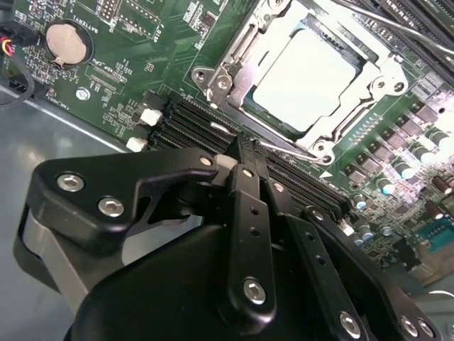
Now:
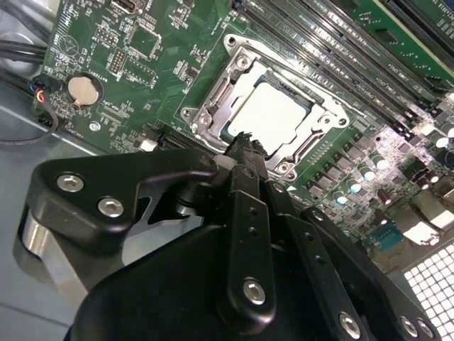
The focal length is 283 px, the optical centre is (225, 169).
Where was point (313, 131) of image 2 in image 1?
[361, 100]
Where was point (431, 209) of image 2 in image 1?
out of view
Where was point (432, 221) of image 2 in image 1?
out of view
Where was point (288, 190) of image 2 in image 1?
[321, 177]
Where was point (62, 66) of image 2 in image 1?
[38, 11]
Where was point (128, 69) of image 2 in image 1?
[124, 16]
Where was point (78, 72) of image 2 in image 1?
[59, 19]
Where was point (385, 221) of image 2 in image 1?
[441, 215]
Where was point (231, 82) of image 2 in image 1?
[260, 31]
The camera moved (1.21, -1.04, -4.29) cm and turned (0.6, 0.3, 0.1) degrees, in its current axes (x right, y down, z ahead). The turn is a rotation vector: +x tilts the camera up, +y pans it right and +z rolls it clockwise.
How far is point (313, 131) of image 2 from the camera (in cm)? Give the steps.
Same point in image 1: (361, 100)
Lens distortion: small
Without the rotation = (361, 100) rotated by (-0.6, -0.3, -0.1) degrees = (359, 103)
Shift in x = 359 - 313 = 46 px
Pixels from centre = 359 - 225 = 134 px
Depth = (focal length · move right - pixels from centre · move ahead) / shift = (283 · 1.21 - 134 · (-4.29)) / 46 = (342.43 - (-574.86)) / 46 = 917.29 / 46 = 19.9 cm
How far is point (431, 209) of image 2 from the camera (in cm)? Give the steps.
Same point in image 1: out of view, so can't triangulate
Depth by eye ≈ 21.1 cm
